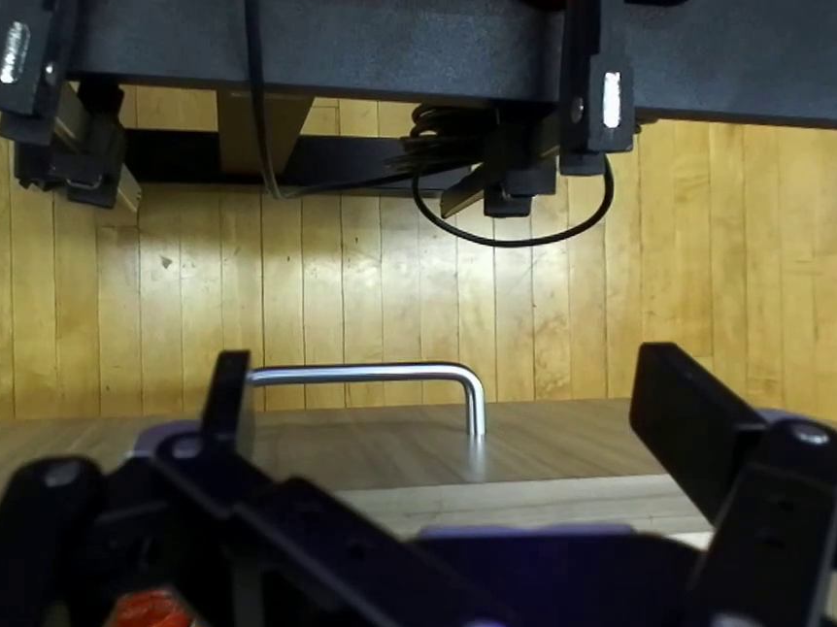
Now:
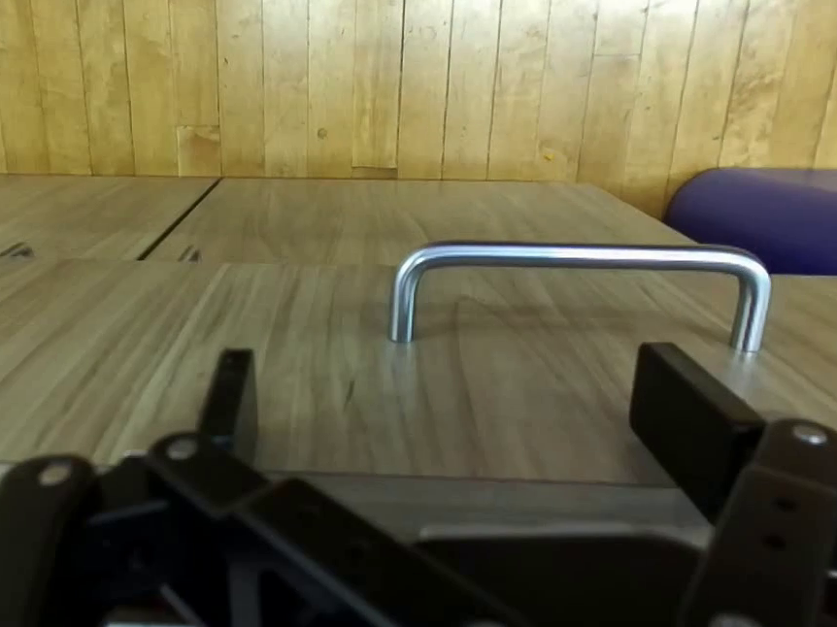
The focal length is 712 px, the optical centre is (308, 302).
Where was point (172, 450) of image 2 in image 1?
on the gripper
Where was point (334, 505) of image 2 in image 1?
on the gripper
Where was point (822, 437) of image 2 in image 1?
on the gripper
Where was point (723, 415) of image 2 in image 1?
on the gripper
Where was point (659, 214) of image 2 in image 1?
hidden
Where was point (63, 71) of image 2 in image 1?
out of view
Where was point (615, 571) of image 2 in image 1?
on the gripper
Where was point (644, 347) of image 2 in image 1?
on the gripper
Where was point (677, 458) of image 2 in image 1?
on the gripper
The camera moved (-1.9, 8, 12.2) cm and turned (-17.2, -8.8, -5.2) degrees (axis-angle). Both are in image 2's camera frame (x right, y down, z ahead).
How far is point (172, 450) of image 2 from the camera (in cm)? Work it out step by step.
Same point in image 1: it moves with the camera, so can't triangulate
Estimated depth ≈ 11.4 cm
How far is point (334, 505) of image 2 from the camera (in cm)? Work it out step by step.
Same point in image 1: it moves with the camera, so can't triangulate
Estimated depth ≈ 9.4 cm
